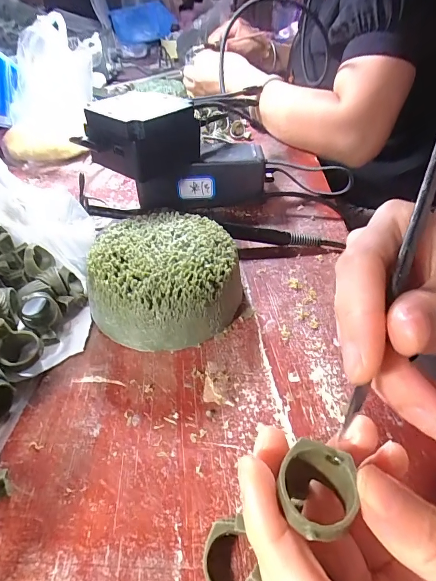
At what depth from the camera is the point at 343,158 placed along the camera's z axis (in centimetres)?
45.7

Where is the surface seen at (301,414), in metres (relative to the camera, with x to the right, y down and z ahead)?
(0.047, 0.069, 0.199)

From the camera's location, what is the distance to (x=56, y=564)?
0.150 metres

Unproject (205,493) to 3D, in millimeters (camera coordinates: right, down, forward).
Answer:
(-6, 97, 170)

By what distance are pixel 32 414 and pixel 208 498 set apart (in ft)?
0.362

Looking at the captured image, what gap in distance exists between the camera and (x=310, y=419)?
0.197 m

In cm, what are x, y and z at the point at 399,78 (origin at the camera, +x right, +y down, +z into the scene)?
(21.1, -24.8, 41.4)

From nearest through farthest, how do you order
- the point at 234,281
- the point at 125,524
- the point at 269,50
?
1. the point at 125,524
2. the point at 234,281
3. the point at 269,50

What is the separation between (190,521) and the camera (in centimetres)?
16.1

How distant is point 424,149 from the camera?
1.857ft

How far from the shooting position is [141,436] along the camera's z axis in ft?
0.627

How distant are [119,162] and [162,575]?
11.34 inches

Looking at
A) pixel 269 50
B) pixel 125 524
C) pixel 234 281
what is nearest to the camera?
pixel 125 524

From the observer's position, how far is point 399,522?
101 millimetres

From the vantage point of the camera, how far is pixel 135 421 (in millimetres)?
198

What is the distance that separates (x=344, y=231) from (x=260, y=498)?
0.280m

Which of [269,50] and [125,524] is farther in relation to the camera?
[269,50]

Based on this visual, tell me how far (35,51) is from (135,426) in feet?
1.498

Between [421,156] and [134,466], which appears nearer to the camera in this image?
[134,466]

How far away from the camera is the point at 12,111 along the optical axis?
48.5 cm

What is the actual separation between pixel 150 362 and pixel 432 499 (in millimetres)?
159

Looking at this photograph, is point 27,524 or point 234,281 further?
point 234,281

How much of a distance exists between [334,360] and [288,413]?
4.9 cm
